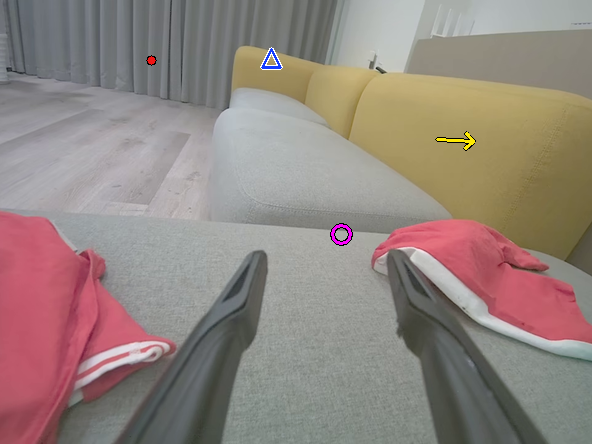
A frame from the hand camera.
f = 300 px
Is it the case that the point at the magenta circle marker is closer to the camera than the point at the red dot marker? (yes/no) Yes
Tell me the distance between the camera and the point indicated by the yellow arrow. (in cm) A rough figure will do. About 76 cm from the camera.
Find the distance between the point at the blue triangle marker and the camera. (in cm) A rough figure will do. Estimated at 258 cm.
